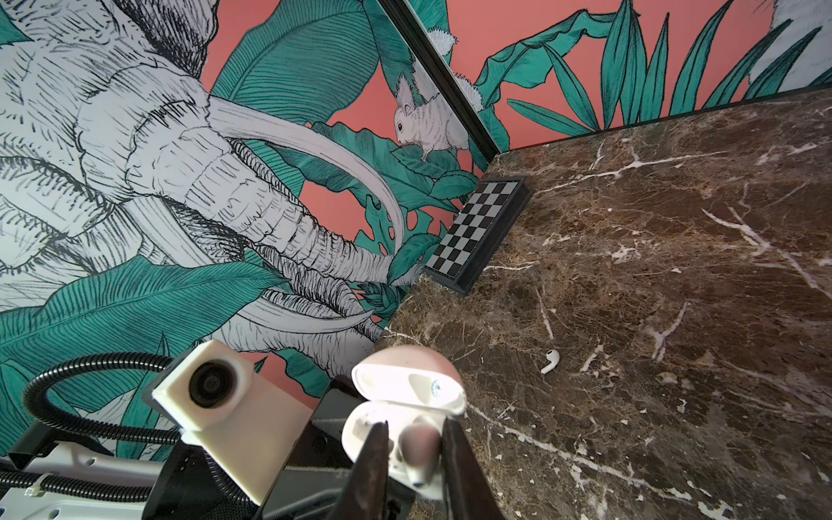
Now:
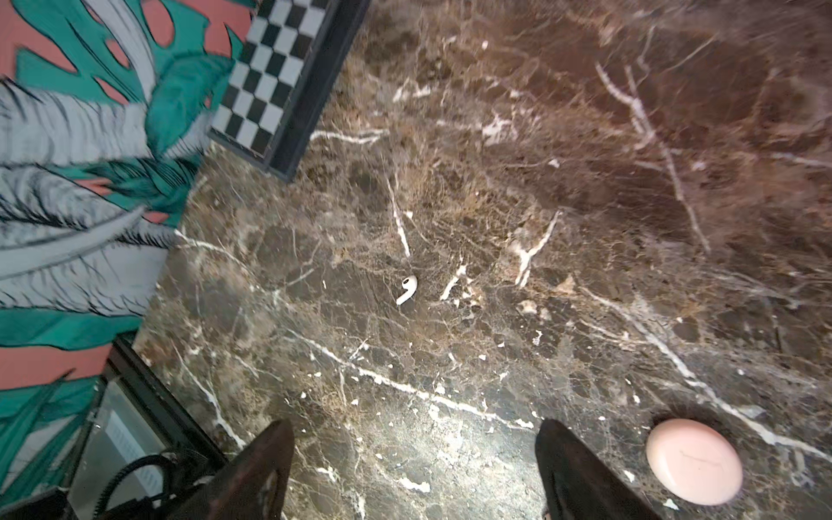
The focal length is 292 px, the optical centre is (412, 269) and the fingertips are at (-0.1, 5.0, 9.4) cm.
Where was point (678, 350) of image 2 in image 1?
out of view
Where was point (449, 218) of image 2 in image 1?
[587, 311]
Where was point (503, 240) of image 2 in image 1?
[636, 325]
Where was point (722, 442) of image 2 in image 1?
out of view
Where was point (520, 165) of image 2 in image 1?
[645, 273]
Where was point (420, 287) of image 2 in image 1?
[562, 361]
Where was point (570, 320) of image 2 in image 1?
[716, 390]
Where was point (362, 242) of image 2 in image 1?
[514, 330]
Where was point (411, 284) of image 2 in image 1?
[553, 357]
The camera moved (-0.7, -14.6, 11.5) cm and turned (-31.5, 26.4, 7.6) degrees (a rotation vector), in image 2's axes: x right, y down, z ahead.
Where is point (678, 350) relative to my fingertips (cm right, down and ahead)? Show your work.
Match in image 1: out of view, so can't triangulate
Depth ~ 21.9 cm
Right of the camera ~ 20.1 cm
Down from the camera ~ 5.7 cm
From the fingertips = (right, down, depth) - fingertips = (20.1, 5.7, 21.9) - (-0.1, 5.0, 9.4) = (20.2, 0.7, 12.5) cm
Between the fingers? no
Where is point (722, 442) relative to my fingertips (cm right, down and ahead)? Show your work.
Match in image 1: out of view, so can't triangulate
Depth ~ 19.4 cm
Right of the camera ~ 20.7 cm
Down from the camera ~ 10.8 cm
From the fingertips = (right, down, depth) - fingertips = (20.7, 10.8, 19.4) - (-0.1, 5.0, 9.4) = (20.8, 5.8, 10.0) cm
Between the fingers? no
